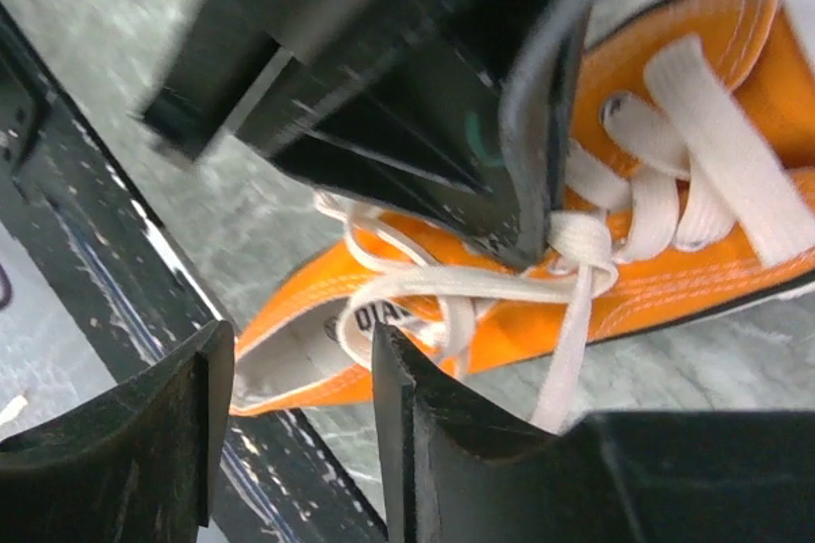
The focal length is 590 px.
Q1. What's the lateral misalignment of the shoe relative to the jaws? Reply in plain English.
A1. Just about 100 millimetres right.

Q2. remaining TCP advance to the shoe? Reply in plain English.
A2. 16 millimetres ahead.

